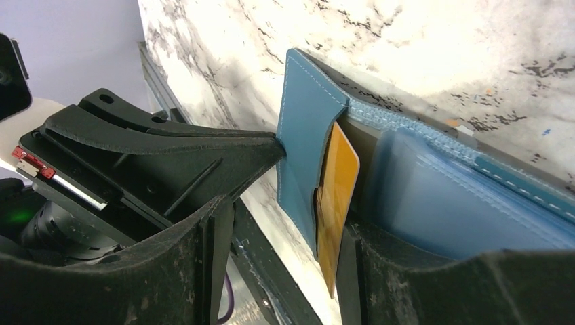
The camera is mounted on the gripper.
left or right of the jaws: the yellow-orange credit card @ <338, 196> right
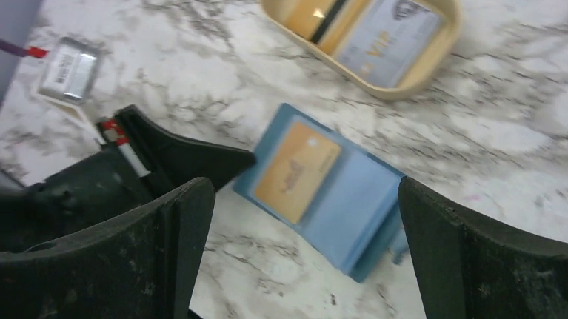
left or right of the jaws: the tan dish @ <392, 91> right
